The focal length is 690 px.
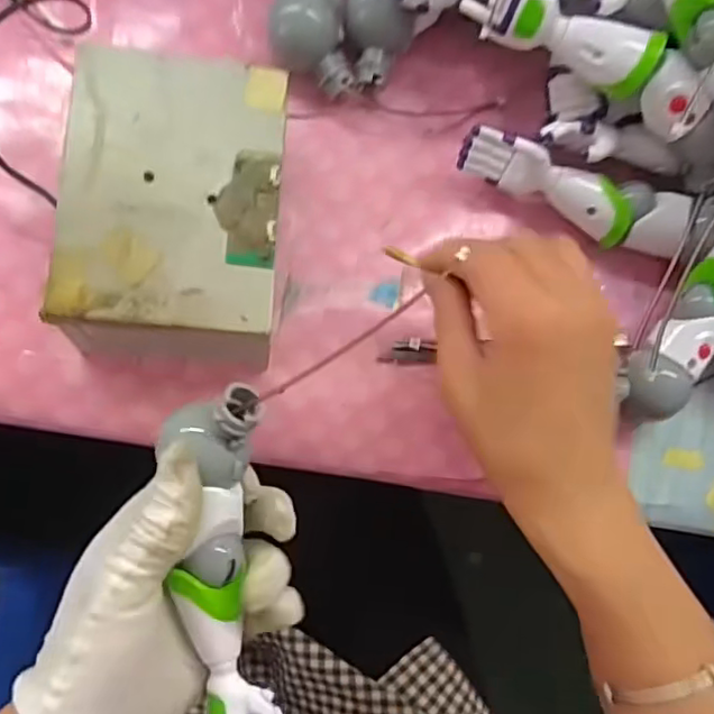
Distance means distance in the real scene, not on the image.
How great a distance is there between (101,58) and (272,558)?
22.7 cm

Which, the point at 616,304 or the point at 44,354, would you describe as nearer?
the point at 44,354

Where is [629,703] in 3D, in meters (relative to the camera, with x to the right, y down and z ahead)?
(0.119, 0.151, 0.286)

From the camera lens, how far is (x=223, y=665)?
0.886ft

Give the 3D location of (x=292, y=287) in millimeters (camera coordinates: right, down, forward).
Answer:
(-33, -34, 363)

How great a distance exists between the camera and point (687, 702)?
27.2cm

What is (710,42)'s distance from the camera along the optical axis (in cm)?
32.6

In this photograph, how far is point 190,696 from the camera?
0.269m

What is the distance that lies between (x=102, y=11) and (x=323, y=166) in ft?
0.456

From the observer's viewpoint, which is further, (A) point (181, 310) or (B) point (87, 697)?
(A) point (181, 310)

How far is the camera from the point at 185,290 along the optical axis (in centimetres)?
29.7

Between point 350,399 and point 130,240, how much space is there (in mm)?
126

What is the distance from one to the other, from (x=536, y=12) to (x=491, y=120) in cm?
6.8

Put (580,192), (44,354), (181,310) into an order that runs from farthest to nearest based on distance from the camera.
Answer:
1. (580,192)
2. (44,354)
3. (181,310)

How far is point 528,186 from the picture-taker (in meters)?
0.375

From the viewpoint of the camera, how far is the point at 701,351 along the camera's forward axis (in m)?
0.343

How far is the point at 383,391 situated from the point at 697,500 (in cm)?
18.1

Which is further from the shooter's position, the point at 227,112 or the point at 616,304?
the point at 616,304

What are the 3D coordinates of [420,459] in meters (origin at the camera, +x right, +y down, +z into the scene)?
(0.033, 0.054, 0.352)

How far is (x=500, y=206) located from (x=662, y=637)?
233 millimetres

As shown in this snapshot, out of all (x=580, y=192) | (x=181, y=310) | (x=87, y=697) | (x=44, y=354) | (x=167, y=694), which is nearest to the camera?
(x=87, y=697)

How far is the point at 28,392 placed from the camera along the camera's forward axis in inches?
13.11

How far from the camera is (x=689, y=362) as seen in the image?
0.340 m
